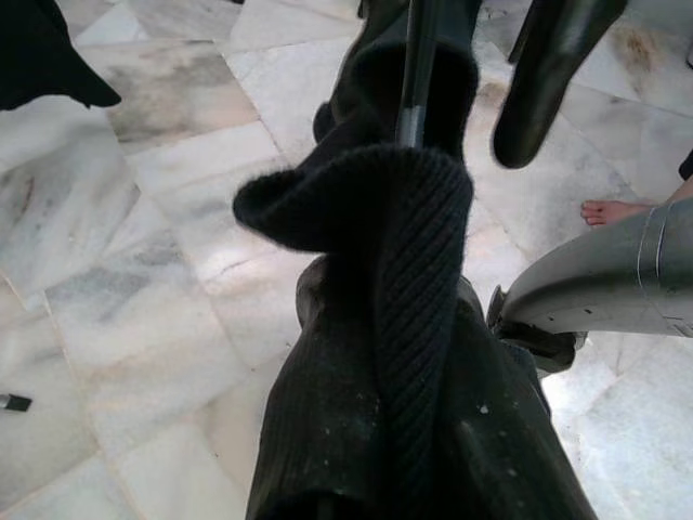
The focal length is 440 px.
Input: Give the depth of pixel x=362, y=340 relative to the camera. (Unit: centimeters) Use a full sentence.
Output: The range from the camera to pixel x=362, y=340 is 6.2 cm.
Input: What's the distance from my viewpoint to pixel x=593, y=116 in centimeters? Use a full sentence.
Output: The distance between the lens and pixel x=593, y=116 is 107.8 cm.
Input: How far away does pixel x=101, y=463 sit from the point where this was shot in centimeters? Use a full sentence.
Output: Pixel x=101, y=463 lies at roughly 75.0 cm from the camera.
Input: How much distance separates the camera from pixel x=131, y=124 in centimeters? Use a full sentence.
Output: Pixel x=131, y=124 appears at a camera distance of 102.0 cm.
